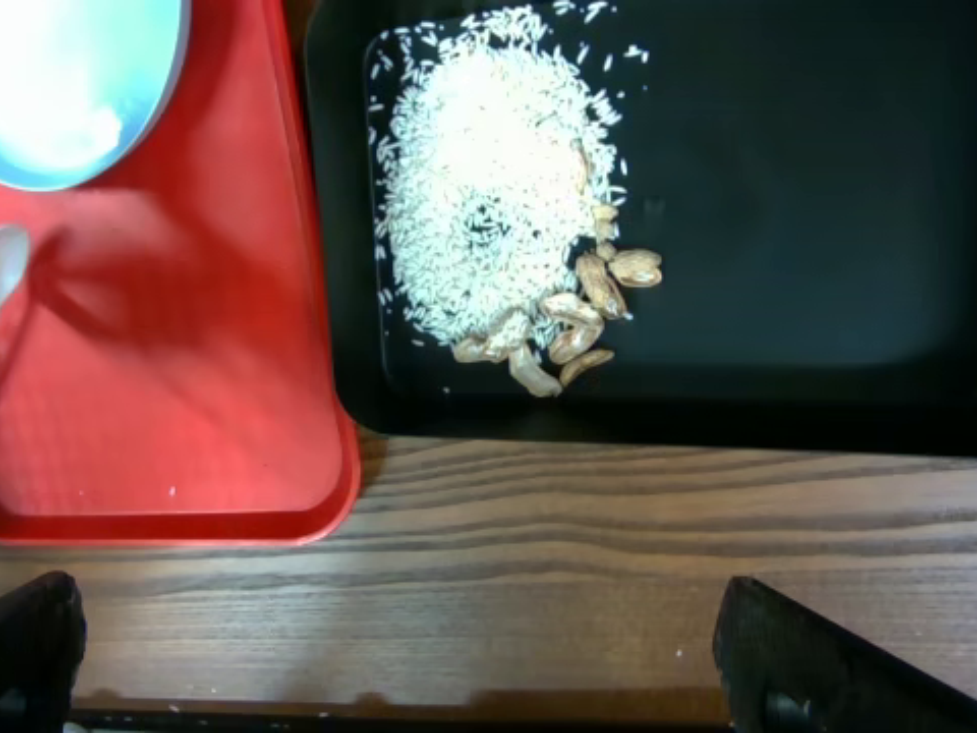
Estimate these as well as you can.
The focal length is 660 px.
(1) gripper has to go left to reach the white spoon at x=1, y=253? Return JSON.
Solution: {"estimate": true}
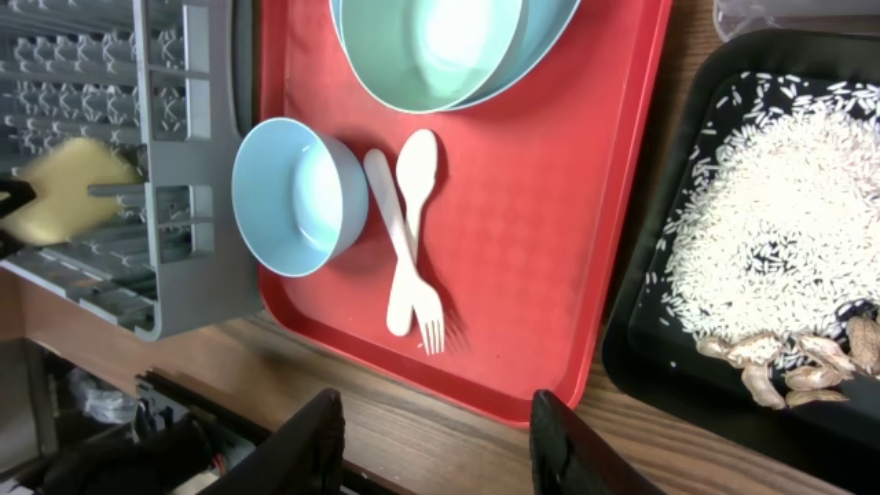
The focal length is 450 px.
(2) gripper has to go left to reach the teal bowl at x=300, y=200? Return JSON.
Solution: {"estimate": true}
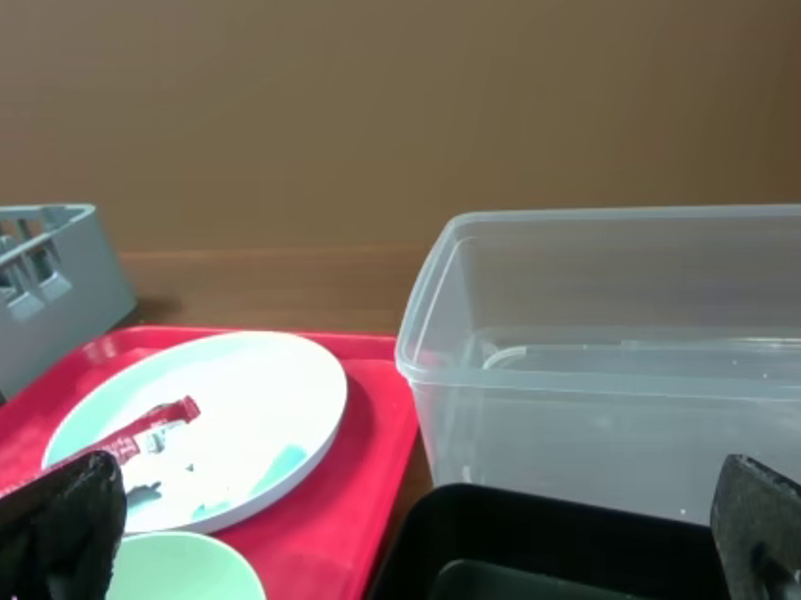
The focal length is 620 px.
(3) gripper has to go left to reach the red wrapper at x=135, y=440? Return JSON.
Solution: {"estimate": true}
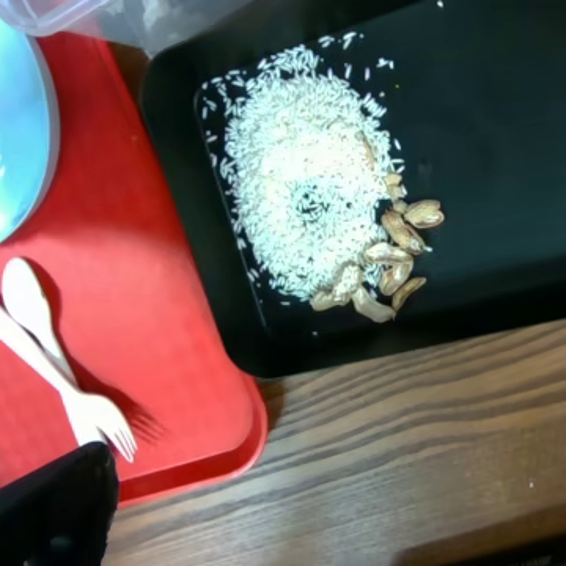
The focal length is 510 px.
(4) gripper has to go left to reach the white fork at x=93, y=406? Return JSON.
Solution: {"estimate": true}
